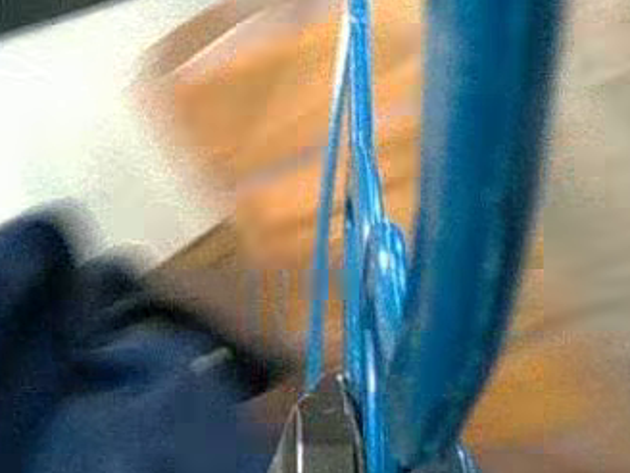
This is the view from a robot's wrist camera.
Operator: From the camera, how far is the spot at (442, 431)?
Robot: 2.7 inches
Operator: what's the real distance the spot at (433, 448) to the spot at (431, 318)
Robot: 0.6 inches
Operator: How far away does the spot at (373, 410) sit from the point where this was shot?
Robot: 3.2 inches
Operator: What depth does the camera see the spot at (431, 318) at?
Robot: 2.5 inches
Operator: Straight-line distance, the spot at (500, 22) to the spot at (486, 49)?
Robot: 0.1 inches
